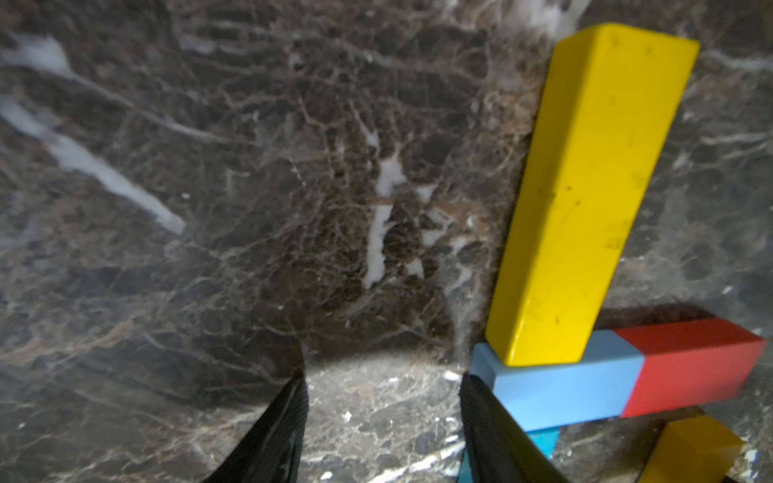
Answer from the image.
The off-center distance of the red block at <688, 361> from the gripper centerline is 11.6 cm to the right.
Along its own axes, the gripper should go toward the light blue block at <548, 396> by 5.8 cm to the right and 0.1 cm down.
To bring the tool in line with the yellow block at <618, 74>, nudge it right.
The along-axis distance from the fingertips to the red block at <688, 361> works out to 0.8 cm.
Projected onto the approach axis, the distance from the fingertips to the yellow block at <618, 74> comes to 1.0 cm.
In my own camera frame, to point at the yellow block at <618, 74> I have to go up.
